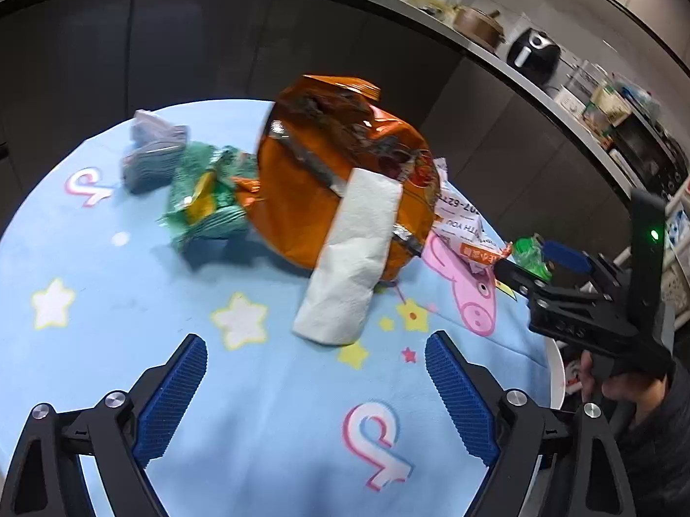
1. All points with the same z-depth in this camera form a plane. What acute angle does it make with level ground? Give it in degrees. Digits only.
43
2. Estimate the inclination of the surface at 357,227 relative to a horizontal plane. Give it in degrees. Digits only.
47
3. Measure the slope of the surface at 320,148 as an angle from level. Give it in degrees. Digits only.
48
